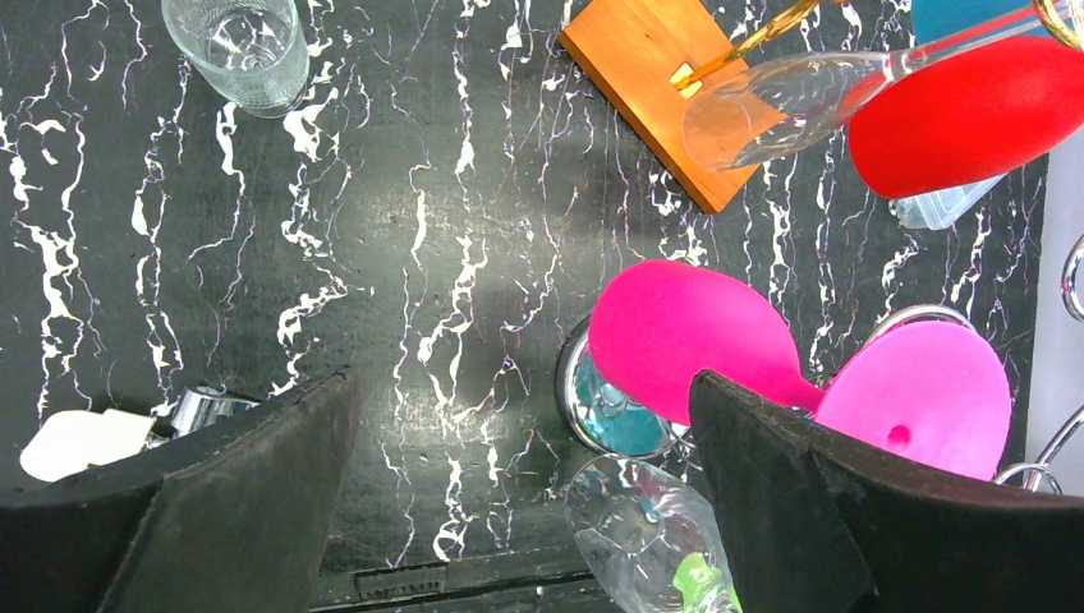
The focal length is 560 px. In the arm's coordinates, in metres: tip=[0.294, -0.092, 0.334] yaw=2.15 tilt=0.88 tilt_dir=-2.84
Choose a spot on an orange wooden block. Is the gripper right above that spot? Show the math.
Orange wooden block: pixel (630, 38)
Going straight down, the gripper lands at: (407, 318)
Offset right in the image ~ 0.186 m
Offset up in the image ~ 0.239 m
Image right, in the arm's axes = (cos(yaw), sin(yaw)) = (cos(2.15), sin(2.15)) = (-0.547, 0.837)
Image up, in the arm's axes = (-sin(yaw), cos(yaw)) = (-0.837, -0.547)
Move = offset right * image right + offset up * image up = 0.186 * (-0.547, 0.837) + 0.239 * (-0.837, -0.547) = (-0.302, 0.025) m
New position = tip + move = (0.294, -0.092) + (-0.302, 0.025) = (-0.008, -0.067) m
Distance to move = sqrt((-0.302)**2 + 0.025**2) = 0.303 m
Lined up (within 0.02 m)? 0.303 >= 0.02, so no
